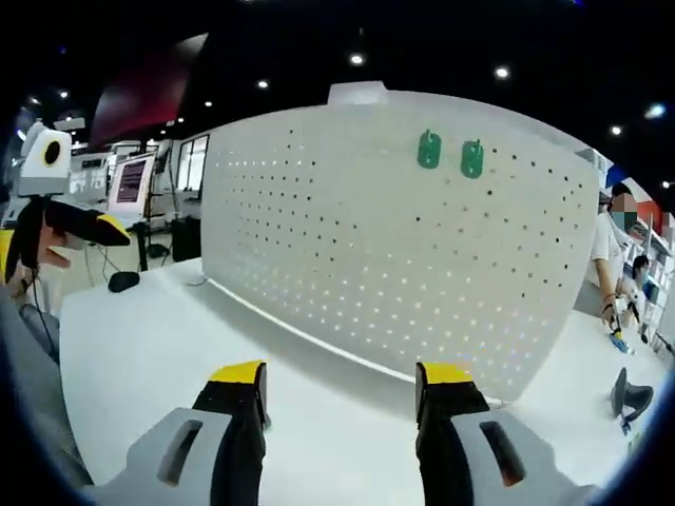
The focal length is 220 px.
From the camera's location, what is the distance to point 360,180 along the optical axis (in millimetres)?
267

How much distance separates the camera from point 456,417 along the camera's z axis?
0.052 metres

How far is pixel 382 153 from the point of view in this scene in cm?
24.6

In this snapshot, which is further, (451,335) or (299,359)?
(299,359)

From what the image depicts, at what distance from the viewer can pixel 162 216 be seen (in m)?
3.283

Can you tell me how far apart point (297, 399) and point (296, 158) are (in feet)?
1.092

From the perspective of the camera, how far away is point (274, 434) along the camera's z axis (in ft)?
0.592

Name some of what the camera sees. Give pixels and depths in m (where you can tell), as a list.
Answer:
- white table (157, 348)
- pegboard (401, 253): 0.263 m
- mouse (123, 280)

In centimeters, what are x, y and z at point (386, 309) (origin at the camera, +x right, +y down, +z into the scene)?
(6.0, 6.5, 28.7)

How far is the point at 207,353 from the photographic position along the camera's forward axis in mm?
273

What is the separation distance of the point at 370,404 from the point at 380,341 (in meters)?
0.093

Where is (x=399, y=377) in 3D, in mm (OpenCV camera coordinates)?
(88, 178, 298)

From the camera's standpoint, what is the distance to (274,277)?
37.0 cm

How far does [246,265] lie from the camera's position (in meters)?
0.400

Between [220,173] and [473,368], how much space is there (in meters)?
0.567

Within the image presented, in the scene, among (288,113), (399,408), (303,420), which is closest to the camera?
(303,420)

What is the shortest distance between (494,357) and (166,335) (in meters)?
0.503

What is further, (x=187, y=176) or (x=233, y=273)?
(x=187, y=176)
